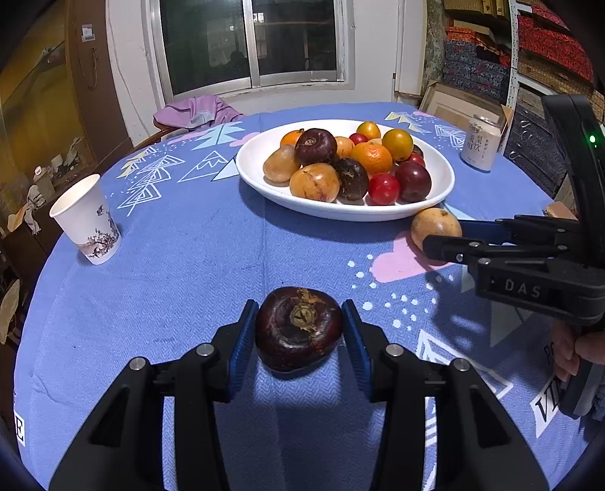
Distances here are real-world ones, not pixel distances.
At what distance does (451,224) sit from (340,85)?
4.634 feet

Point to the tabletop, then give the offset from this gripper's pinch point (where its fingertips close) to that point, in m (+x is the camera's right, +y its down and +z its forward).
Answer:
(182, 264), offset (-0.103, -0.021, 0.056)

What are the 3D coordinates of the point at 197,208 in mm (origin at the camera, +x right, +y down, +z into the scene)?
(-115, -46, 244)

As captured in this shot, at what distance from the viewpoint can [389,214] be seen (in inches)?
6.71

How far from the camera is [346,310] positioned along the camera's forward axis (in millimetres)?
107

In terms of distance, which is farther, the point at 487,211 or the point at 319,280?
the point at 487,211

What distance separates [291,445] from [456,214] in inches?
10.30

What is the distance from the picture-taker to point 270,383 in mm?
119

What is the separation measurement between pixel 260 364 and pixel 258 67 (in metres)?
1.492

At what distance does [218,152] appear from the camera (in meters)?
0.352

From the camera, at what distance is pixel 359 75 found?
1100 mm

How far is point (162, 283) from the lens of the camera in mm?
173

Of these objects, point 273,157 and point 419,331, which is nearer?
point 419,331

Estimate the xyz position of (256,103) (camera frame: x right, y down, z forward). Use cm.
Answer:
(-24.5, -84.0, 113.8)

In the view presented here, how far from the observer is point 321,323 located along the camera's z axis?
10.6cm

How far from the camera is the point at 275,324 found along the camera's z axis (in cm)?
10.5

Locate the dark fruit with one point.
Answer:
(299, 328)

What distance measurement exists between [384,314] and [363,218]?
0.077m
